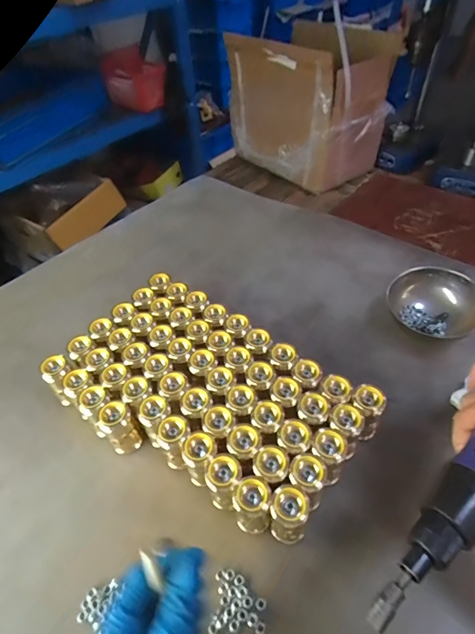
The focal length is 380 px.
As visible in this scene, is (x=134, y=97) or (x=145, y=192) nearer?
(x=134, y=97)

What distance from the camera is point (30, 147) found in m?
1.033

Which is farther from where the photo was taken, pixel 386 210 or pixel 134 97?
pixel 134 97

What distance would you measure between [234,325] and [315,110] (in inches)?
17.85

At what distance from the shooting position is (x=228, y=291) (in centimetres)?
55.8

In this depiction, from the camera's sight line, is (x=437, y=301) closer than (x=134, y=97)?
Yes

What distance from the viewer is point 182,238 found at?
2.169ft

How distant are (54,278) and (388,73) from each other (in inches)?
26.81

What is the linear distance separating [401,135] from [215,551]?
2.591 feet

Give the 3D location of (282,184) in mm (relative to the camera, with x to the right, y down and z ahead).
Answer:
(95, -276, 790)

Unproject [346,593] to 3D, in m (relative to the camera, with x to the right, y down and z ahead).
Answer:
(0.092, 0.232, 0.319)

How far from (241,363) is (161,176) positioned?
1.309 metres

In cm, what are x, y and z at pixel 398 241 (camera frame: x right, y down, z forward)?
(26.6, -12.4, 62.5)

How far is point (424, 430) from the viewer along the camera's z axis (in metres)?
0.397

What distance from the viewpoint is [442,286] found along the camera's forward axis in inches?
18.71

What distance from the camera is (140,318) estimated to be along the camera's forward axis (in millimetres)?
458

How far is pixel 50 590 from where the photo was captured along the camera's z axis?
1.074 feet

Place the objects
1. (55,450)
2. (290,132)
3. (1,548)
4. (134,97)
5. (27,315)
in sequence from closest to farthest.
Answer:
(1,548)
(55,450)
(27,315)
(290,132)
(134,97)

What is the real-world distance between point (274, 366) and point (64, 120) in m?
1.104

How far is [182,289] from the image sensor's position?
1.622 ft

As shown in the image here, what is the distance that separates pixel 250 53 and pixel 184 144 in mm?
804

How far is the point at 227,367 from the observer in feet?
1.332

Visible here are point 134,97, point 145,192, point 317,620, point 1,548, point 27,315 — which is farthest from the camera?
point 145,192
